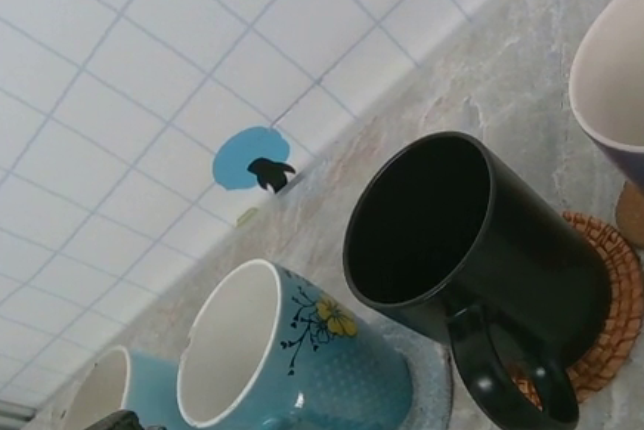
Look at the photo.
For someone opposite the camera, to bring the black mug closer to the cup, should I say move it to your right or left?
Right
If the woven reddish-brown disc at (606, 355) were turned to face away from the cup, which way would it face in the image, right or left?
Right
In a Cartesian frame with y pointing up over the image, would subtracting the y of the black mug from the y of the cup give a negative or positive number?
Negative
